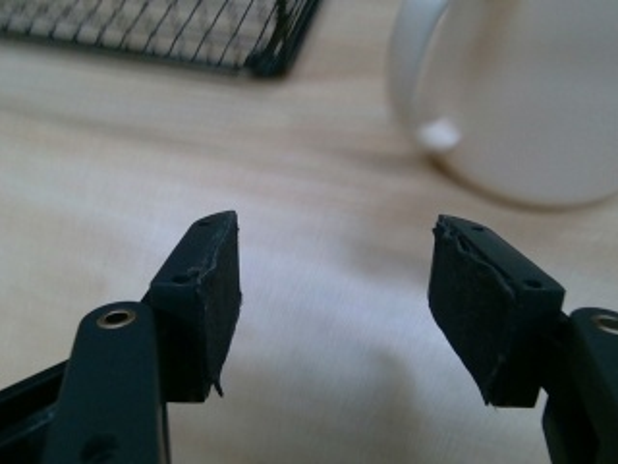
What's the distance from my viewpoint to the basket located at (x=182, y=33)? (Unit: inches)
8.5 in
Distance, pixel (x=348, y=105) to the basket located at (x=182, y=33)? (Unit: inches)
3.9 in
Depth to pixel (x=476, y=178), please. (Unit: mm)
162 mm
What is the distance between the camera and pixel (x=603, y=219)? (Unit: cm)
16.1 cm
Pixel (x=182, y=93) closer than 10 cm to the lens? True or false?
false
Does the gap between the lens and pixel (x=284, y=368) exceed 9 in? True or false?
false
